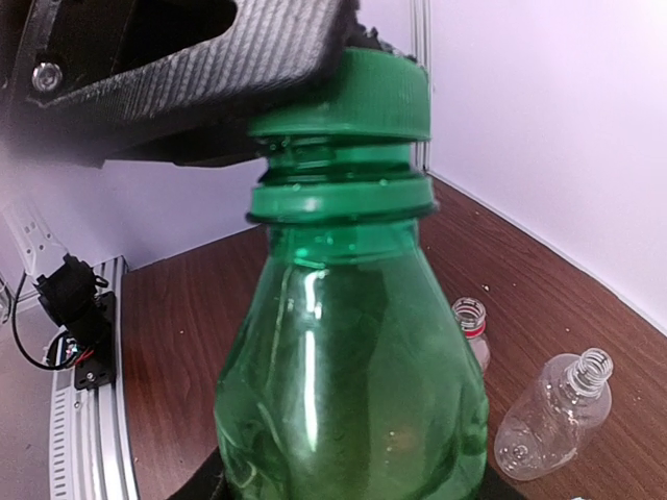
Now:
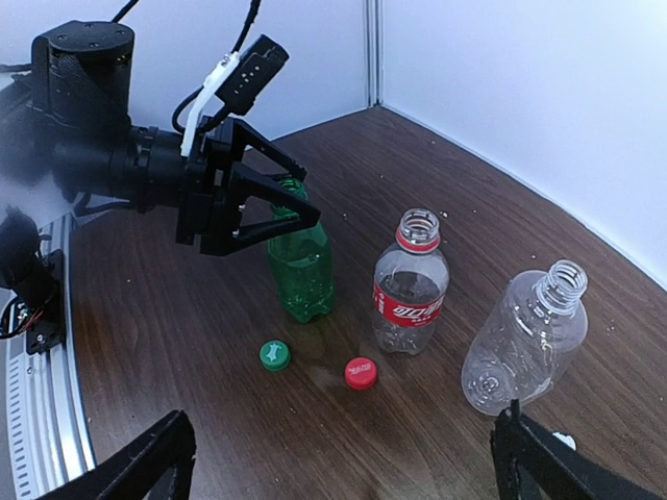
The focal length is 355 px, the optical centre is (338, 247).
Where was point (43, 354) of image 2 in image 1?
[91, 391]
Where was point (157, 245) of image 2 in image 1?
[211, 300]
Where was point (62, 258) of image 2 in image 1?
[114, 301]
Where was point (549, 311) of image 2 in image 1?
[577, 393]
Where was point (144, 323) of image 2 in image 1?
[196, 375]
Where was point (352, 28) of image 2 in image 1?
hidden
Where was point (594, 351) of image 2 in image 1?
[620, 421]
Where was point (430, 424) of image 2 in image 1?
hidden
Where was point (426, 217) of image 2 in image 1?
[474, 305]
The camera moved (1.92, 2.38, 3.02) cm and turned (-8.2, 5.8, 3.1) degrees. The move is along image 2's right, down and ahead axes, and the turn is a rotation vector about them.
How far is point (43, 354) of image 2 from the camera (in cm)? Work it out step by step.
Match in image 1: (91, 391)
Lens distortion: too large to triangulate
Estimated depth ≈ 33.5 cm
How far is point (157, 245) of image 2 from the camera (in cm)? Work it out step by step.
Match in image 1: (211, 300)
Lens distortion: too large to triangulate
Estimated depth ≈ 46.9 cm
